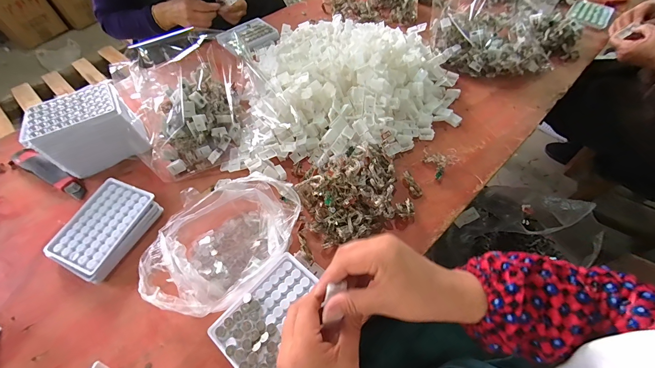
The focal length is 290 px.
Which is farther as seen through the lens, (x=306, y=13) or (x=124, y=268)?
(x=306, y=13)

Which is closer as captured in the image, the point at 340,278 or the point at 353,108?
the point at 340,278

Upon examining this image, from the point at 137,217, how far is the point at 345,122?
366 millimetres

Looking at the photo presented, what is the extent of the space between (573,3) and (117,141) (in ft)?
3.88

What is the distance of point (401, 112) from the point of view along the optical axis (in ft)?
1.84

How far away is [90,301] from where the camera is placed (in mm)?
393

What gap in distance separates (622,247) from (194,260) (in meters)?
1.25

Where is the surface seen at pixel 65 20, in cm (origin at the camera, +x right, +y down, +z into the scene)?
(-160.1, -100.1, 177.4)

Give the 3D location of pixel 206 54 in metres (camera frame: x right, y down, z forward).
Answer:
(-0.208, -0.222, 0.498)

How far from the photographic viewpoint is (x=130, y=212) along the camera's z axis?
17.04 inches

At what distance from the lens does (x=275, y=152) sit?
0.51 m

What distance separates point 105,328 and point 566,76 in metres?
0.95

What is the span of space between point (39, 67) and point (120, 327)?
2003 mm

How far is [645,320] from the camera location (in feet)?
0.80

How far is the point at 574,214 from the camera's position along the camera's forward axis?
27.87 inches

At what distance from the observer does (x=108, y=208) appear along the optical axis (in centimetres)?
43.9

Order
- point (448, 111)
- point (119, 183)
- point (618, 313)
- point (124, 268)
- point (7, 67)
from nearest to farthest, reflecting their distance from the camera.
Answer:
point (618, 313)
point (124, 268)
point (119, 183)
point (448, 111)
point (7, 67)

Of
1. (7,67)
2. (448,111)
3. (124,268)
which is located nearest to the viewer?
(124,268)

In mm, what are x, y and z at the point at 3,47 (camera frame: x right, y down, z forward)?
(-1931, -811, 1726)

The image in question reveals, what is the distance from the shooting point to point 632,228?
0.94 meters

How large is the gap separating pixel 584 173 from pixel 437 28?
0.82m

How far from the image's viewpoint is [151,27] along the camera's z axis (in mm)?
770

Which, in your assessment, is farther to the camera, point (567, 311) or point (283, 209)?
point (283, 209)
